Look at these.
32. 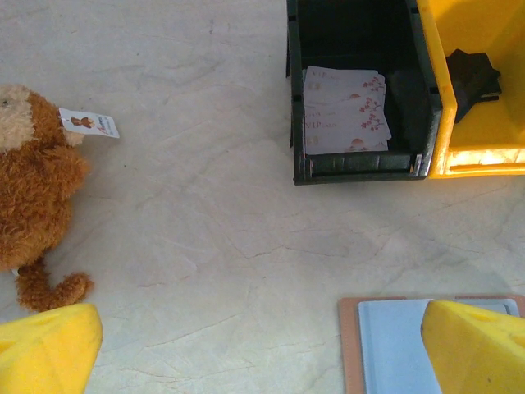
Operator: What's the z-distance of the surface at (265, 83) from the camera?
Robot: 0.371m
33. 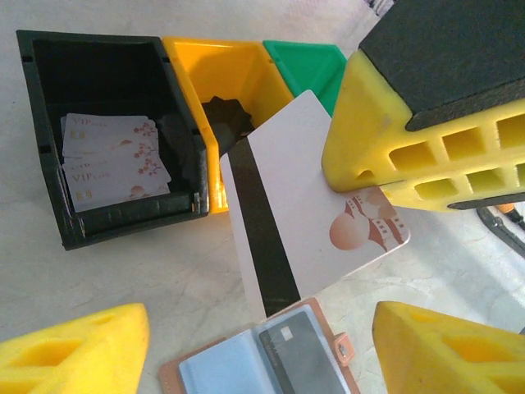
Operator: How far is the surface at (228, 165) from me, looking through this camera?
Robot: 0.148m
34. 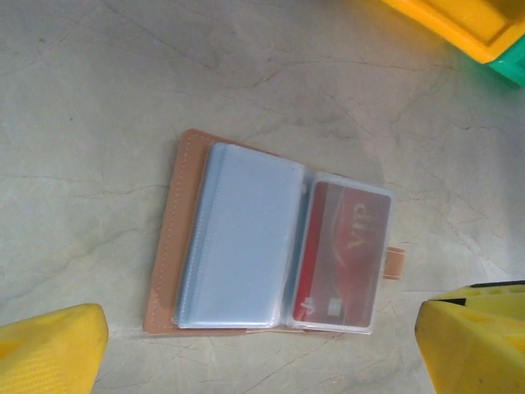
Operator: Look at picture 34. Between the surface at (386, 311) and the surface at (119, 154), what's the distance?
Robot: 0.215m
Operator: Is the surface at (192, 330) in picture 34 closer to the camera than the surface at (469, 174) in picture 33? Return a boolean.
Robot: False
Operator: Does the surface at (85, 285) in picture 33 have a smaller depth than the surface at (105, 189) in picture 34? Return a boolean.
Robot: False
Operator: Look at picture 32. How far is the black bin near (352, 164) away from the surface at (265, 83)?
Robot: 0.153m
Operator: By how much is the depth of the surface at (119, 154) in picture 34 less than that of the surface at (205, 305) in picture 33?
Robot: 0.131m
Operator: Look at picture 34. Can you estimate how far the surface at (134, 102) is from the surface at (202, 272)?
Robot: 0.091m
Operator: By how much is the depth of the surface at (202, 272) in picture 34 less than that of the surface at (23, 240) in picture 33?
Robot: 0.096m
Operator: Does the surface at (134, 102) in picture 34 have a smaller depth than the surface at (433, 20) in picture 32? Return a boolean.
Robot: True
